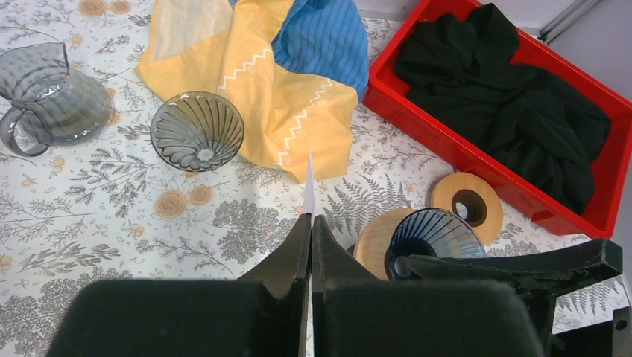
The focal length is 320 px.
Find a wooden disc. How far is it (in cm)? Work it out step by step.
Pixel: (461, 187)
Opposite edges: (440, 181), (501, 225)
Size in the image = √((501 − 440)² + (225 − 181)²) = 75 px
Real size ≈ 11.9 cm
Distance = focal length × real size ÷ size in the image = 320 × 11.9 ÷ 75 = 50.8 cm
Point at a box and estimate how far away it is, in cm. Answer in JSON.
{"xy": [387, 102], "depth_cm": 50.2}
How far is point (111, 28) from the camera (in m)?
0.501
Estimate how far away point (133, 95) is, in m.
0.474
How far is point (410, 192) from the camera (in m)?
0.514
